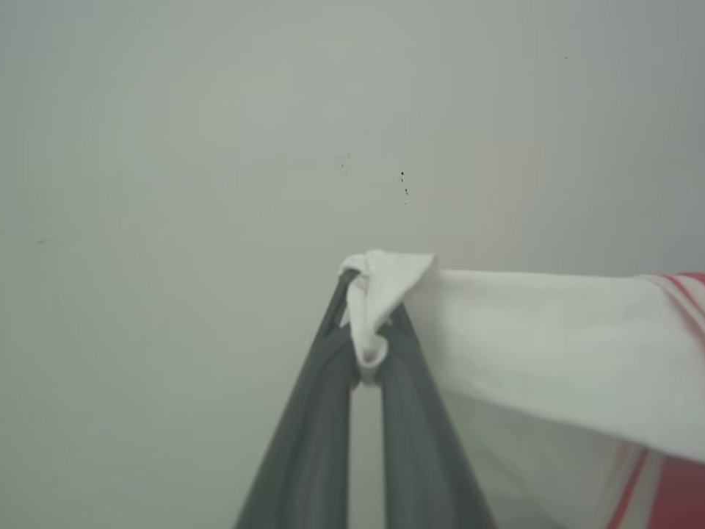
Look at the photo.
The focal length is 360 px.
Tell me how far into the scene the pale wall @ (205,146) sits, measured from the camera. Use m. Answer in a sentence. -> In this image, the depth of the pale wall @ (205,146) is roughly 0.510 m.
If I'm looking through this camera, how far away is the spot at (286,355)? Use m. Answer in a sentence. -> In this image, the depth of the spot at (286,355) is roughly 0.543 m.
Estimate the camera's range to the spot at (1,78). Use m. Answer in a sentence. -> The spot at (1,78) lies at roughly 0.419 m from the camera.
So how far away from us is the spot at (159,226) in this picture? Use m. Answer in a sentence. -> The estimated depth of the spot at (159,226) from the camera is 0.516 m.
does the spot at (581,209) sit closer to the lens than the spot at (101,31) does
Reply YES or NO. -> NO
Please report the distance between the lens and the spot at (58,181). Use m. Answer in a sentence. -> Along the camera's viewing axis, the spot at (58,181) is 0.501 m out.
